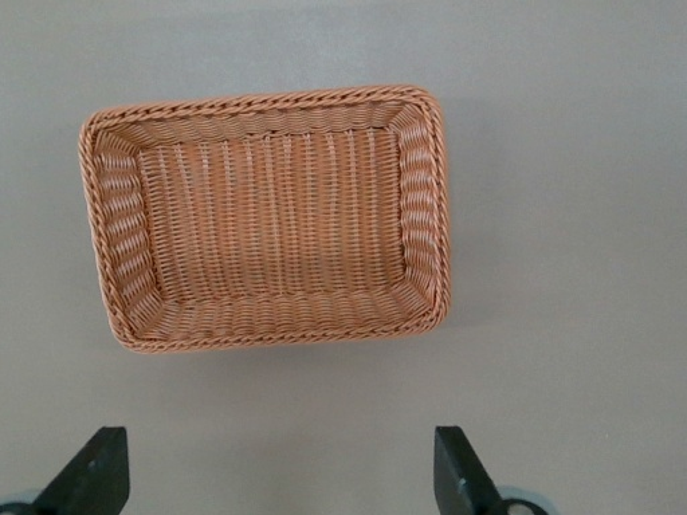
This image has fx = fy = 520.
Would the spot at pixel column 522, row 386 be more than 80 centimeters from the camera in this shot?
no
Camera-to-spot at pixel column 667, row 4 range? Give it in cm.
52.8
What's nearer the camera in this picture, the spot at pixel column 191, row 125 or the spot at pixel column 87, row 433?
spot at pixel column 191, row 125
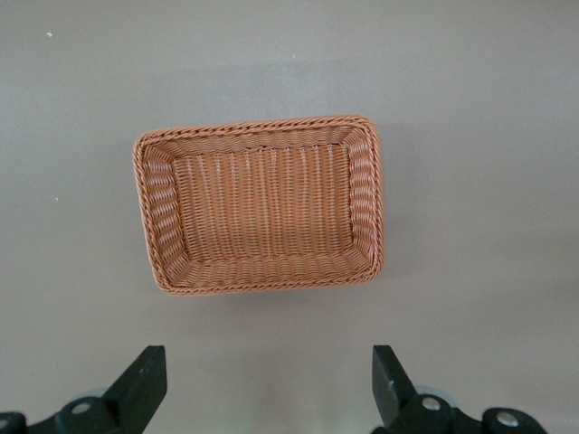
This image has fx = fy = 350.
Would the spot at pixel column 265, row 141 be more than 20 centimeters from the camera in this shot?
yes
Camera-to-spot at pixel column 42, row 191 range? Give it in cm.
54.6
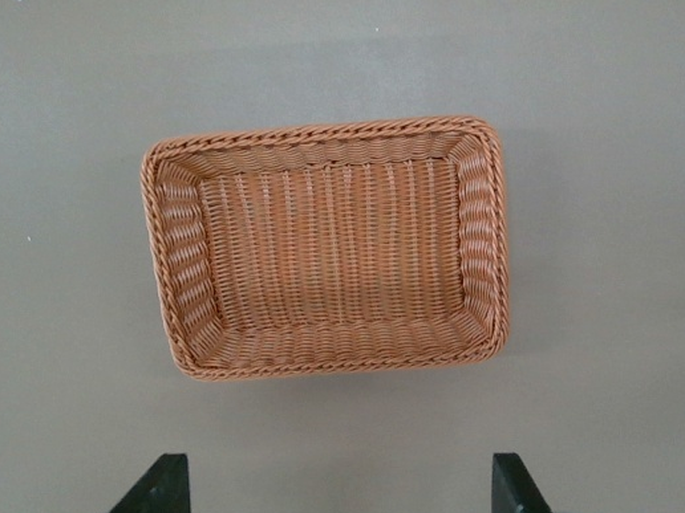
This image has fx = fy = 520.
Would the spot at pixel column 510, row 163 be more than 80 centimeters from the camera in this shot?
no
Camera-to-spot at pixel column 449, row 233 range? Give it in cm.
54.0
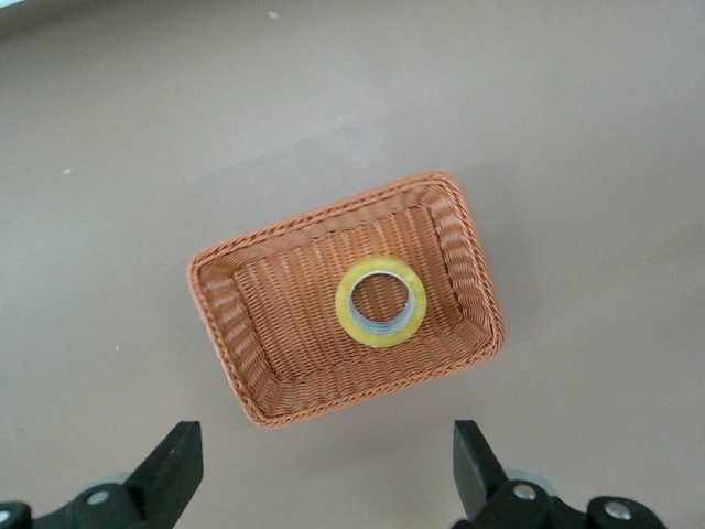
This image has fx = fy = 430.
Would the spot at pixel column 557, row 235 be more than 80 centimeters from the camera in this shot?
no
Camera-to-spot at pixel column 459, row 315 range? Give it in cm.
56.9
